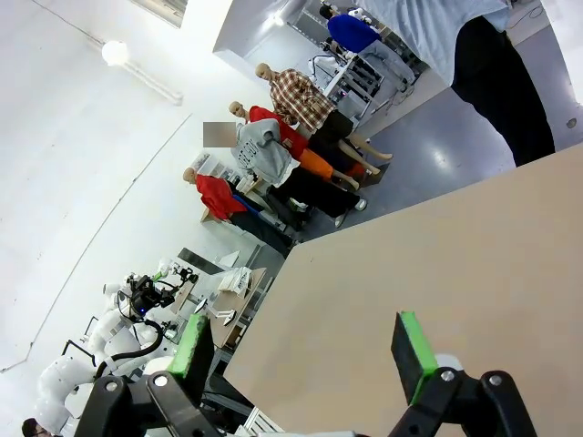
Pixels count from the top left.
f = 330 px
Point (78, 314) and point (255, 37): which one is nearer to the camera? point (78, 314)
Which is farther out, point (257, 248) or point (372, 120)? point (257, 248)
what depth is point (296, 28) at 14.8 ft
